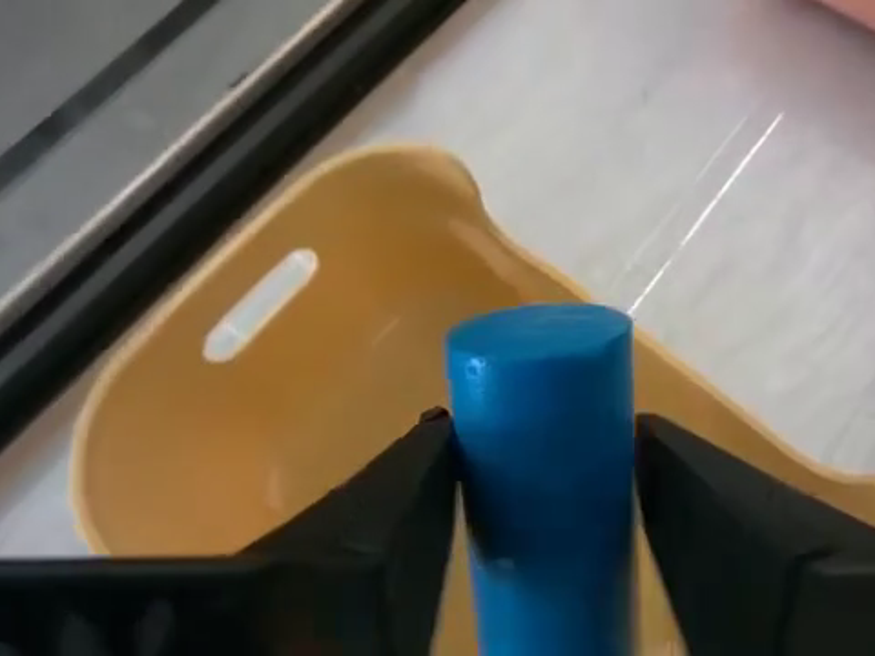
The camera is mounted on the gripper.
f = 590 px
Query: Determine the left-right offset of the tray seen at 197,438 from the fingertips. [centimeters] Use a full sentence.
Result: Measured sideways from the fingers, the position of the tray seen at 197,438 is 7 centimeters to the left.
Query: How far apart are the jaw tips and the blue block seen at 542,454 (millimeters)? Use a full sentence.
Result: Distance from the claw tips to the blue block seen at 542,454 is estimated at 26 millimeters.
